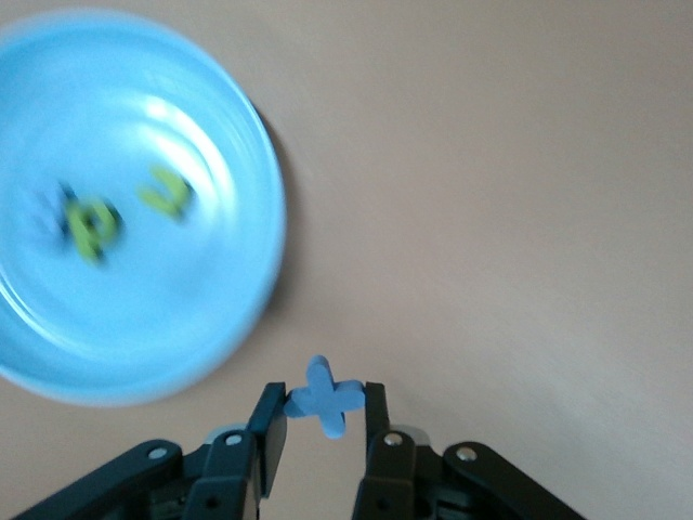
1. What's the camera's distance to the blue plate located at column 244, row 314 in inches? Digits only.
8.7
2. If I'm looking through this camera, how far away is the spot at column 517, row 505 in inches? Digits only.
3.6
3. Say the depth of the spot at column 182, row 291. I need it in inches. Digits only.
9.2
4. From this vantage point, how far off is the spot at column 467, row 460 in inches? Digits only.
4.2
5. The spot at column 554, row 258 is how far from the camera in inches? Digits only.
9.3
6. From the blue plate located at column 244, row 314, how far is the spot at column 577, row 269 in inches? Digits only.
7.3
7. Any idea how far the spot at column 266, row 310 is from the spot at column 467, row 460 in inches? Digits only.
6.1
